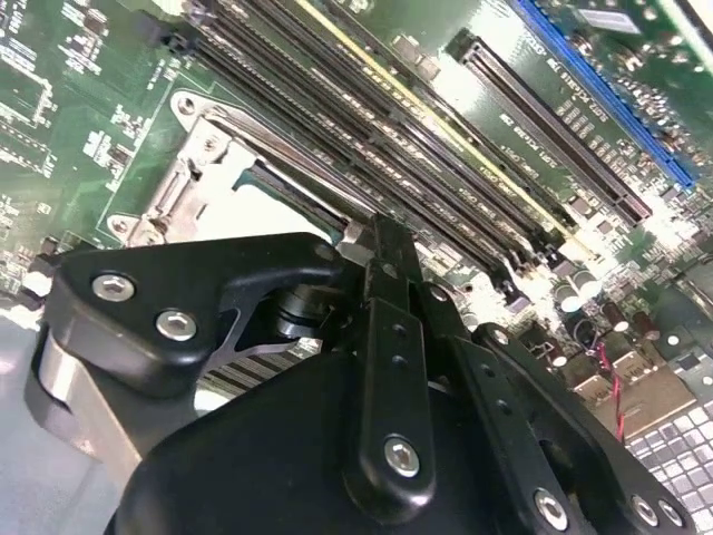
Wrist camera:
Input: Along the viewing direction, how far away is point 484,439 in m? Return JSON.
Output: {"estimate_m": 0.075}
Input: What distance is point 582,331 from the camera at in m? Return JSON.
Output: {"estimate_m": 0.184}
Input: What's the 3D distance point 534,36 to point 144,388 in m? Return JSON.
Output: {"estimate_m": 0.140}
